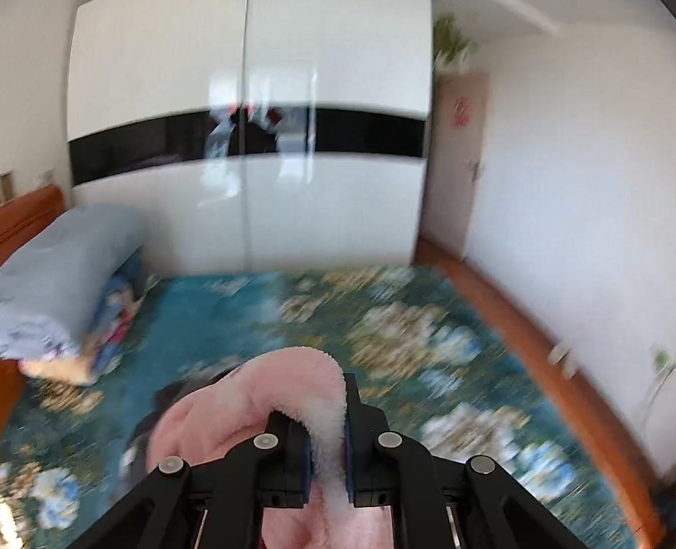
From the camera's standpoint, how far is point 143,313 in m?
1.15

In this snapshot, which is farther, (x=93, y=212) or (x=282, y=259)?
(x=282, y=259)

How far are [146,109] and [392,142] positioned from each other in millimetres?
1240

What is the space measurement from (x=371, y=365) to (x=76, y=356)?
0.98 meters

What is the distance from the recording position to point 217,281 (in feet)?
4.68

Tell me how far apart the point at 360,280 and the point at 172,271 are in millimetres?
1023

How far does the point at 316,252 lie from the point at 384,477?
158.5 cm

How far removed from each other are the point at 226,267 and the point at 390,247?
0.92 meters

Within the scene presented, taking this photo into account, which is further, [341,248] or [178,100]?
[341,248]

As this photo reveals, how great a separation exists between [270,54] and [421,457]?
1.55 metres

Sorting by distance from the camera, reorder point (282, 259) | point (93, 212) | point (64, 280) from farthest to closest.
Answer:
point (282, 259) > point (93, 212) > point (64, 280)

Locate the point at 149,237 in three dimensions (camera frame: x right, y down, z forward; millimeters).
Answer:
(-999, -216, 1398)

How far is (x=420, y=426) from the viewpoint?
761 mm

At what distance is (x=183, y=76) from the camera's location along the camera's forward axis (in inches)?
42.46

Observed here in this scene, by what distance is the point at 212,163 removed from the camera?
131.5 cm

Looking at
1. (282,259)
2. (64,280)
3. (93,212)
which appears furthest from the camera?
(282,259)

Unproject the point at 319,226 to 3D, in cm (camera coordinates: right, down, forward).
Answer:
(-9.6, -25.3, 158.1)

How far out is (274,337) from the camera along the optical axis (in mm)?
1086

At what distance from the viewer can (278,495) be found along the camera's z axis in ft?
0.21

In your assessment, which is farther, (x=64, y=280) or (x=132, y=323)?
(x=132, y=323)

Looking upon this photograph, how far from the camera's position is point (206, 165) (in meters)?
1.31

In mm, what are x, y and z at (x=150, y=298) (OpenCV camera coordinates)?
(-897, 103, 1262)

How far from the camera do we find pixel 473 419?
755 mm
